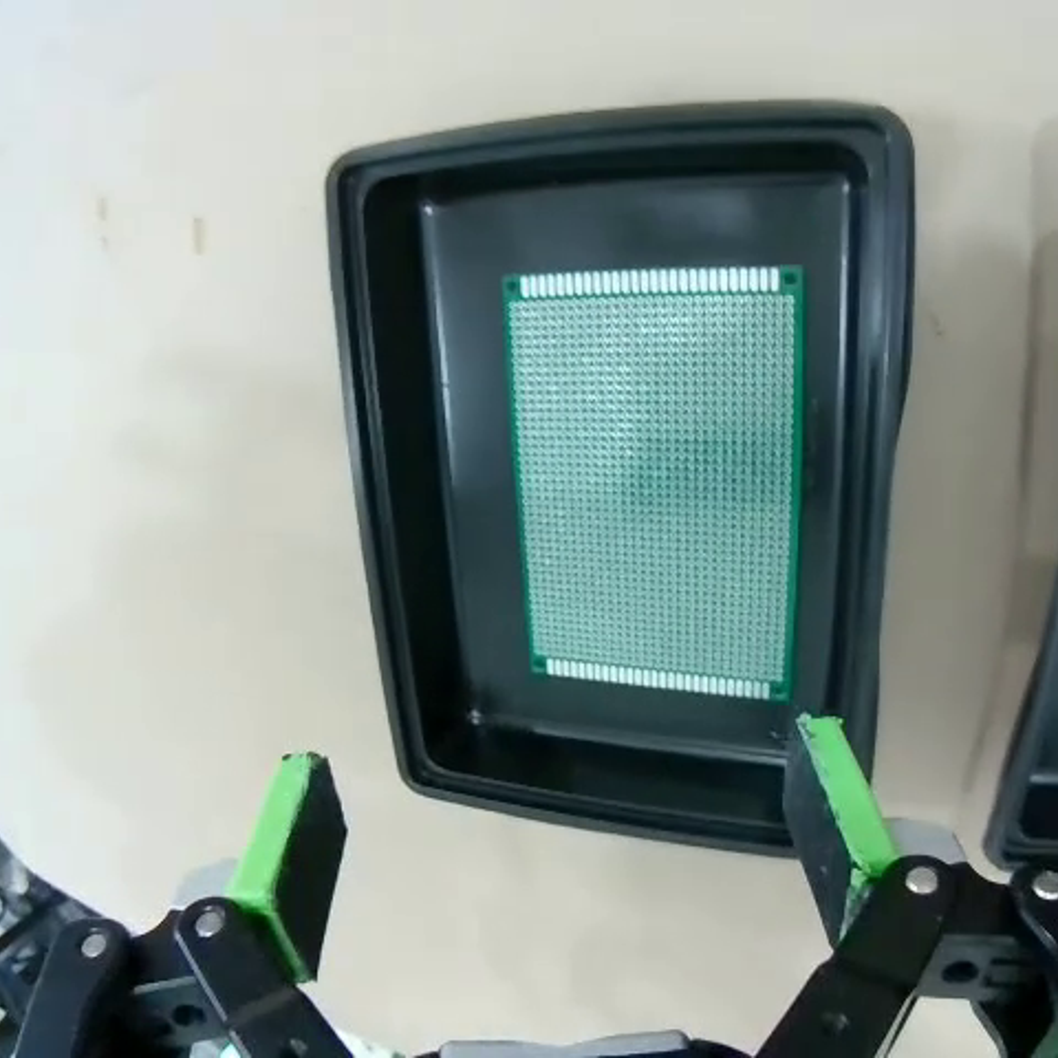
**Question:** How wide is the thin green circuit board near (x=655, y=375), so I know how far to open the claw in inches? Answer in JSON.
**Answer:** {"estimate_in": 3.1}

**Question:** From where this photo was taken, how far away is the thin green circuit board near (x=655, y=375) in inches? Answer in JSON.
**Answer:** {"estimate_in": 7.9}

